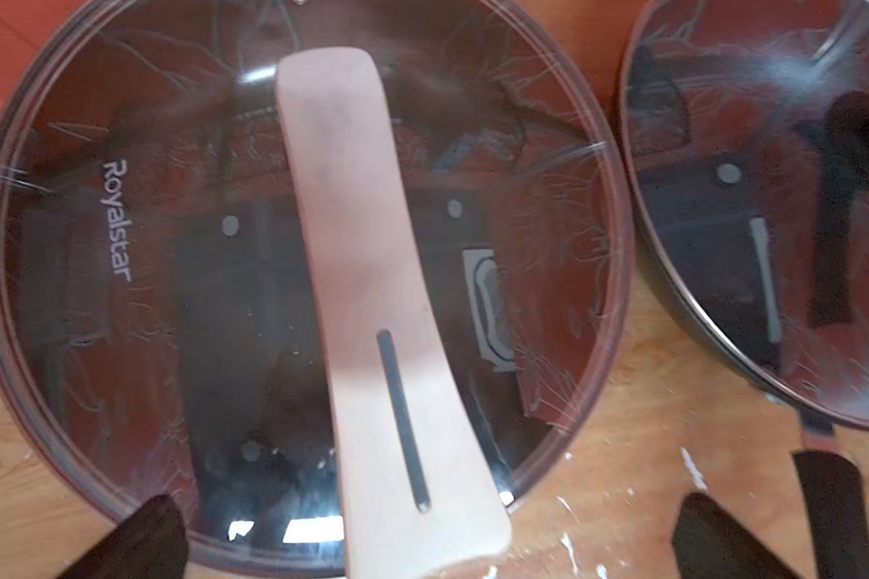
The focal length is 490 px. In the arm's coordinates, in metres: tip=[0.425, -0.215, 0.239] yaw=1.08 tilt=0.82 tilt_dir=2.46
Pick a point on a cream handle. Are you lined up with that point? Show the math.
Cream handle: pixel (369, 286)
Going straight down, the gripper lands at: (383, 477)
Offset right in the image: about -0.007 m
Offset up in the image: about 0.058 m
Image right, in the arm's axes = (cos(yaw), sin(yaw)) = (cos(1.08), sin(1.08)) = (0.471, 0.882)
Image up, in the arm's axes = (-sin(yaw), cos(yaw)) = (-0.882, 0.471)
Move = offset right * image right + offset up * image up = -0.007 * (0.471, 0.882) + 0.058 * (-0.882, 0.471) = (-0.054, 0.021) m
Goal = tip + move = (0.425, -0.215) + (-0.054, 0.021) = (0.371, -0.194) m
Length of the move = sqrt((-0.054)^2 + 0.021^2) = 0.058 m
Lined up (within 0.02 m)? 0.058 >= 0.02, so no
